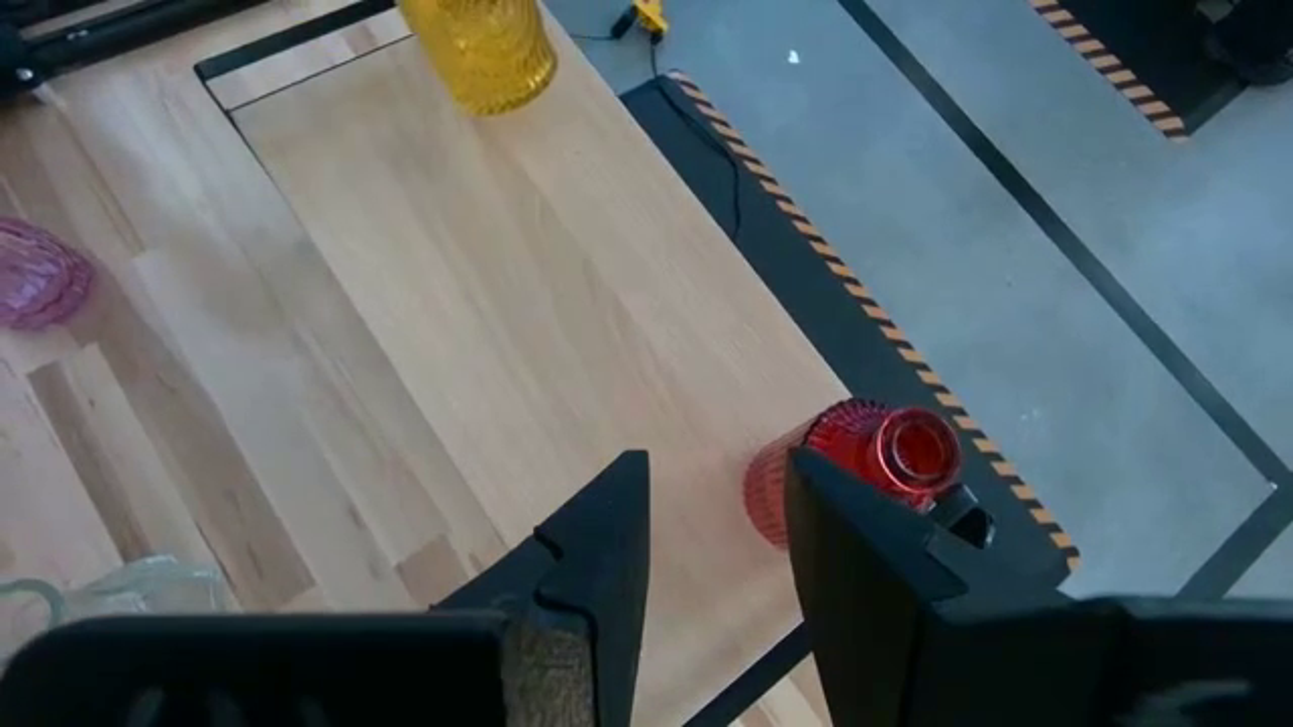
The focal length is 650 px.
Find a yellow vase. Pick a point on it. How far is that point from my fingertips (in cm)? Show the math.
Where the fingertips would meet: pixel (722, 475), depth ~ 10.9 cm
Yellow vase: pixel (481, 37), depth ~ 31.8 cm
Forward = object depth - fingertip depth = 31.8 - 10.9 = 20.9 cm
Right of the fingertips ~ -9.8 cm
Down from the fingertips ~ -17.9 cm
Distance = sqrt(forward**2 + right**2 + down**2) = sqrt(20.9**2 + (-9.8)**2 + (-17.9)**2) = 29.2 cm
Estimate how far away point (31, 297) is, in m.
0.428
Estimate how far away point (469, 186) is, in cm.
36.9
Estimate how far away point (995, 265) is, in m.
1.625
